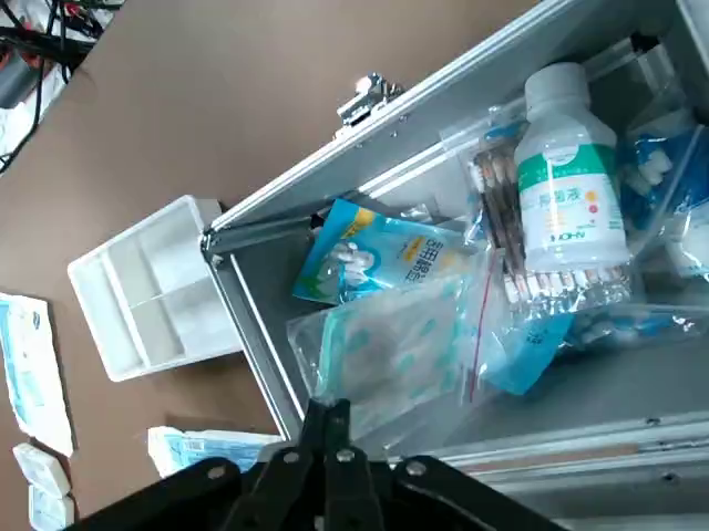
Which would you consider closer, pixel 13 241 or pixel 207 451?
pixel 207 451

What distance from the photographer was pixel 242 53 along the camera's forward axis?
354 millimetres

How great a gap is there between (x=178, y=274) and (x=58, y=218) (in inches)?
8.90

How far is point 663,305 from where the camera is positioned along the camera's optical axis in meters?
0.218

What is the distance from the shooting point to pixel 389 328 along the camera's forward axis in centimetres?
15.9

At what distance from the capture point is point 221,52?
1.195 ft

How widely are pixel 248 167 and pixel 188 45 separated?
12.3cm

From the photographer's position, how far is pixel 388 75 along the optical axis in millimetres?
299

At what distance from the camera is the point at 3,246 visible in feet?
2.036

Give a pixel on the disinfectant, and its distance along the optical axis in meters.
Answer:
[566, 177], 0.192 meters

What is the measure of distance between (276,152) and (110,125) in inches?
8.79

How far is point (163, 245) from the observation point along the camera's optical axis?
44.2 centimetres

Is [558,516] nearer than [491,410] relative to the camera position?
Yes

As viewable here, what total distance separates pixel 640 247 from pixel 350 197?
7.21 inches

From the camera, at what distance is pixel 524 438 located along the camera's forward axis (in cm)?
18.7

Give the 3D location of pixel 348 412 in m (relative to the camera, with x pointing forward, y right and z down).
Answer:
(0.135, -0.002, 0.046)

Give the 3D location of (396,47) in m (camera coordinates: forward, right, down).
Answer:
(0.293, 0.027, -0.151)

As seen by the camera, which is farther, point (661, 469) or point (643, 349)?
point (643, 349)
